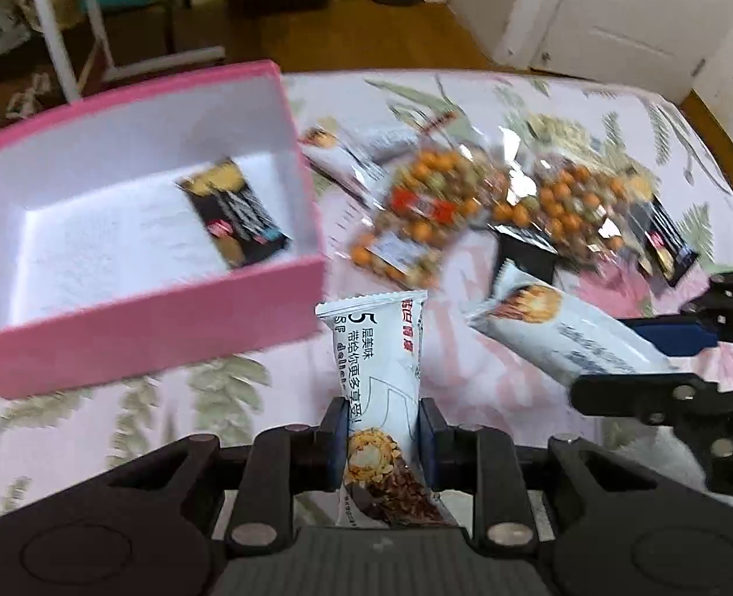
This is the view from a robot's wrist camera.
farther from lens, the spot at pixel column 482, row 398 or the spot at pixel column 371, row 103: The spot at pixel column 371, row 103
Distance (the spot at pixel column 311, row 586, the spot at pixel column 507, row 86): 0.613 m
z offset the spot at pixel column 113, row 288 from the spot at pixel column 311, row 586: 0.282 m
